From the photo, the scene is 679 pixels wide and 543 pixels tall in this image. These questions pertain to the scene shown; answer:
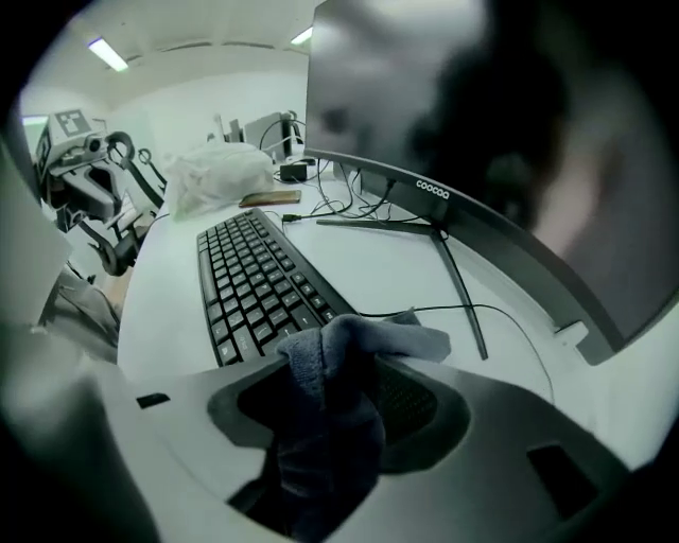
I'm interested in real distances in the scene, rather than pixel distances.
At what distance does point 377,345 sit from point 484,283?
0.794 feet

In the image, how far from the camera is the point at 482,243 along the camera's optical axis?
0.230 m

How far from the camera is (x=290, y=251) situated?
20.3cm

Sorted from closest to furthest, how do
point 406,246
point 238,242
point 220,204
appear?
point 238,242, point 406,246, point 220,204

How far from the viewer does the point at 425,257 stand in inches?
9.41

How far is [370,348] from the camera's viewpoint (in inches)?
3.60

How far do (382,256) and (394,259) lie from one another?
18 mm

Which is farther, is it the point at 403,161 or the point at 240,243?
the point at 240,243

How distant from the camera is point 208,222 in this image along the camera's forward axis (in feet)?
1.004

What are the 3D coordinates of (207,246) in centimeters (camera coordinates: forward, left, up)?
(21.4, 21.2, 4.5)

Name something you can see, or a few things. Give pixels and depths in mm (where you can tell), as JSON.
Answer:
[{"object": "curved monitor", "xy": [479, 139]}, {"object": "dark grey cloth", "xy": [349, 349]}, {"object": "black keyboard", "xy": [249, 277], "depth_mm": 173}]

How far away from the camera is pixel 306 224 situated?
11.73 inches

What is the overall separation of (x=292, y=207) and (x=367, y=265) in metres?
0.241

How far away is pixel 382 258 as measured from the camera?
9.27 inches

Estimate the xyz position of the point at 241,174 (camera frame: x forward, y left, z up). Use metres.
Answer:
(0.329, 0.246, 0.252)

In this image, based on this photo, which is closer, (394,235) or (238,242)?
(238,242)

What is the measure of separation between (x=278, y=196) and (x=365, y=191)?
0.758 feet

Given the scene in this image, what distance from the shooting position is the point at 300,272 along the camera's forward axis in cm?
18.0
